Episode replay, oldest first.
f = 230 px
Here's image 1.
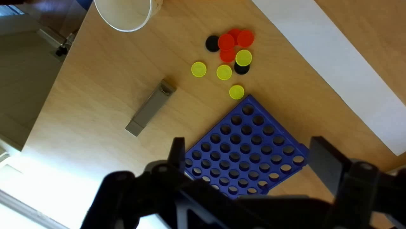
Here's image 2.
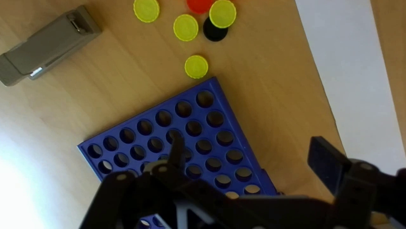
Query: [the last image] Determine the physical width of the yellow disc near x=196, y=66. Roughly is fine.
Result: around 3 cm
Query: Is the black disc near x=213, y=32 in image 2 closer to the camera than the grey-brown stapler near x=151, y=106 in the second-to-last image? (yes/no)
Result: yes
